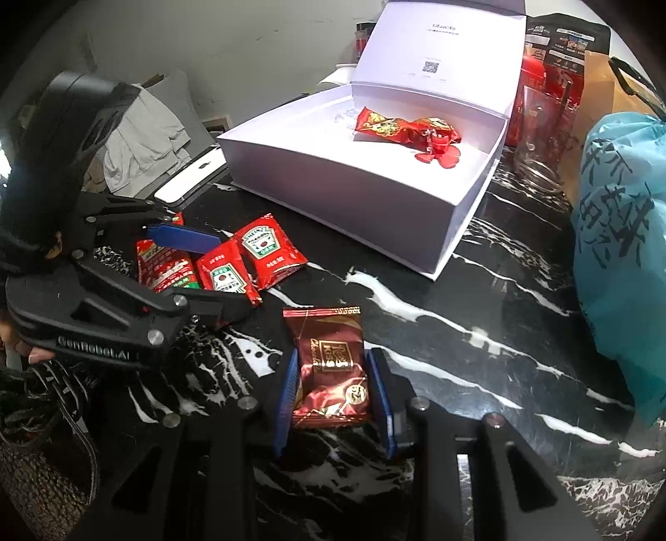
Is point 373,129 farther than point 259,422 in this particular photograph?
Yes

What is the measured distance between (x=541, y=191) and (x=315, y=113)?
29.0 cm

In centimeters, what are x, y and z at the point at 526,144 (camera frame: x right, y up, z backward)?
(21.4, 15.7, -18.8)

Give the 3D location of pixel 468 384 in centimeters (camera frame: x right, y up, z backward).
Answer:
(7.3, -5.1, -11.6)

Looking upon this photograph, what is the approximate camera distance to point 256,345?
0.14 metres

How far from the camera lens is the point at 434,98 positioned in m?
0.23

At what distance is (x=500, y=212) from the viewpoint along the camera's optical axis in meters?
0.19

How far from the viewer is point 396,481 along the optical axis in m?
0.09

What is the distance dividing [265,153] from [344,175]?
7.6cm

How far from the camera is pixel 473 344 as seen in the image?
0.13 metres

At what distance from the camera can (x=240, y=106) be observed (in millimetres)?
734

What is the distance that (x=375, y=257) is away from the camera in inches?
6.70

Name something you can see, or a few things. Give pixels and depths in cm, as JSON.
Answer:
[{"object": "chocolate packet", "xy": [329, 366], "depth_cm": 11.0}]

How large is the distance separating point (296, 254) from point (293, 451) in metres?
0.12

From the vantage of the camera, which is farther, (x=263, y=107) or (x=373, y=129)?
(x=263, y=107)

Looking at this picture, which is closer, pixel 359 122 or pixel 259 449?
pixel 259 449

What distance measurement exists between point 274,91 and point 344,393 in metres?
0.89

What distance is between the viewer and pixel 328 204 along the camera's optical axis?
0.17 meters
